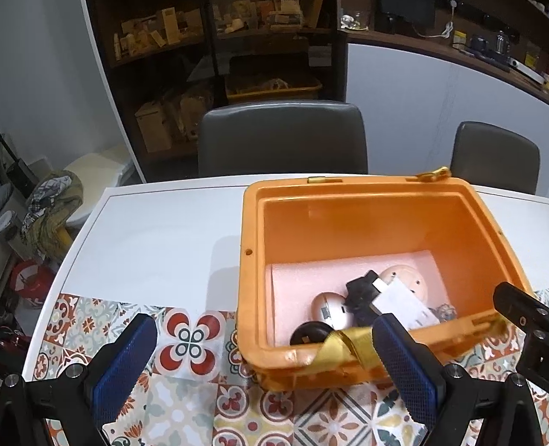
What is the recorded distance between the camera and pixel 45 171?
1.249m

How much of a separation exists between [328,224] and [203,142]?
0.372 metres

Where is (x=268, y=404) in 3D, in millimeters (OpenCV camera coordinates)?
(-5, 206, 249)

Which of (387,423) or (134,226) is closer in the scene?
(387,423)

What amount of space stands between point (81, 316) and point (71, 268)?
0.405 feet

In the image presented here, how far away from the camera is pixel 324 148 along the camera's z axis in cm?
56.4

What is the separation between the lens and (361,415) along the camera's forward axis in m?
0.230

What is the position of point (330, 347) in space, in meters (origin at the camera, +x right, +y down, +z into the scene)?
(0.038, 0.081, 0.156)

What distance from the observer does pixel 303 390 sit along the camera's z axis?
25.8cm

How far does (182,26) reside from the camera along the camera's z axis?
2.356 feet

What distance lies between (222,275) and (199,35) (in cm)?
82.1

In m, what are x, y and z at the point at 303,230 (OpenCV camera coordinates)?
(0.036, 0.008, 0.319)

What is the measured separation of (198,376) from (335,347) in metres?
0.207

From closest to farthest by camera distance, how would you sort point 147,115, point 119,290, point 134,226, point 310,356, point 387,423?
point 310,356 < point 387,423 < point 119,290 < point 134,226 < point 147,115

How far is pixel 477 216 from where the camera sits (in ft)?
0.838

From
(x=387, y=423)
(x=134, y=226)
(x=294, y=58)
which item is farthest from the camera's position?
(x=294, y=58)

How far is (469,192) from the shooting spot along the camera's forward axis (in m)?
0.268

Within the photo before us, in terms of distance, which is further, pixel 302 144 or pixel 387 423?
pixel 302 144

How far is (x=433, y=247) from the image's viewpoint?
357mm

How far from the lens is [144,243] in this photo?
0.428 m

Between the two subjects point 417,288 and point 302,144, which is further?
point 302,144

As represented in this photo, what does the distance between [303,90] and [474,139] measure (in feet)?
2.082

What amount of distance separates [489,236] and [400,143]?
2.505ft
